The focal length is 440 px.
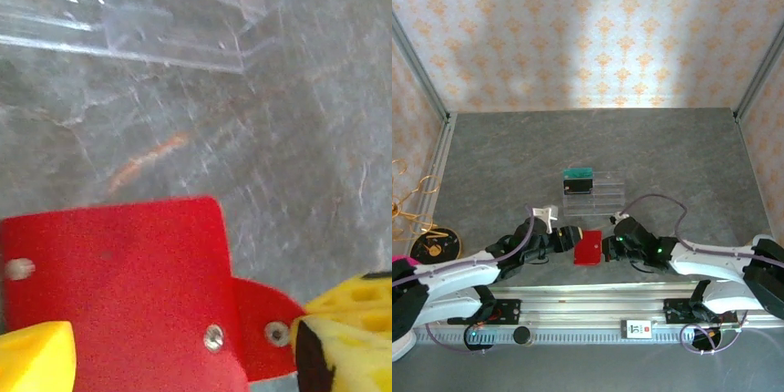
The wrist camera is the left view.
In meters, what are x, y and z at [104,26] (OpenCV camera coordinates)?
(-0.039, -0.073, 0.182)

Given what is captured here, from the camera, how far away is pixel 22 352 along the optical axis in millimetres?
76

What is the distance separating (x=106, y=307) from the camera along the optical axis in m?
0.142

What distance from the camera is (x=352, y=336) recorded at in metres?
0.083

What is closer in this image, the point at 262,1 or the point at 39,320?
the point at 39,320

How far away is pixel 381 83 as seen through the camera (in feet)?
1.451

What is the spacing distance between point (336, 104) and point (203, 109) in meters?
0.170

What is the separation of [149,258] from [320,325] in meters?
0.079

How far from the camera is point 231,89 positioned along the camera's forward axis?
0.246 meters

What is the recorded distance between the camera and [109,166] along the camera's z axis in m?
0.175

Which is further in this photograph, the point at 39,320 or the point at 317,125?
the point at 317,125

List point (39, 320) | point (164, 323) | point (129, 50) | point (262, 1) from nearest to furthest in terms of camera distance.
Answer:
point (39, 320), point (164, 323), point (129, 50), point (262, 1)

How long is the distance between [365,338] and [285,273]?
177 millimetres

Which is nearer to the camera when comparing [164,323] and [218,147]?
[164,323]

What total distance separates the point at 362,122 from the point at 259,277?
0.214 meters

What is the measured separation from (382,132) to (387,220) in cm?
8.8

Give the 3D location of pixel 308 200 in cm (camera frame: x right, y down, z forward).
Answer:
(7.4, 0.2, 29.1)

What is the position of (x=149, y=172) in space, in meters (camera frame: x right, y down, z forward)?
(-0.021, -0.011, 0.190)

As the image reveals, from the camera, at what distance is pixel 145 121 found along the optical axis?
193mm

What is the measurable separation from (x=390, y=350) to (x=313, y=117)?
0.259 meters

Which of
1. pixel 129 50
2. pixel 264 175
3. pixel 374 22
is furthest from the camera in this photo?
pixel 374 22

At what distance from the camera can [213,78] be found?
235 mm

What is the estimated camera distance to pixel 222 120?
235 mm
